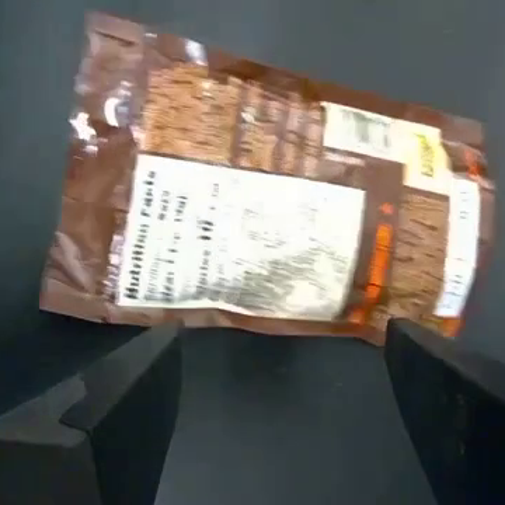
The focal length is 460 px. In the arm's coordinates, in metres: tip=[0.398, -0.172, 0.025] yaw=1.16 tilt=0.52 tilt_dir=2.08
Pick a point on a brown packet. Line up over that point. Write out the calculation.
Brown packet: pixel (277, 212)
Where the gripper would land: (264, 329)
Gap right in the image ~ 0.003 m
Gap up in the image ~ 0.032 m
Image right, in the arm's axes = (cos(yaw), sin(yaw)) = (cos(1.16), sin(1.16)) = (0.399, 0.917)
Image up, in the arm's axes = (-sin(yaw), cos(yaw)) = (-0.917, 0.399)
Move = gap right * image right + gap up * image up = 0.003 * (0.399, 0.917) + 0.032 * (-0.917, 0.399) = (-0.028, 0.016) m
Goal = tip + move = (0.398, -0.172) + (-0.028, 0.016) = (0.370, -0.156) m
Length of the move = sqrt((-0.028)**2 + 0.016**2) = 0.032 m
Lined up before the move (within 0.02 m)? 0.032 >= 0.02, so no
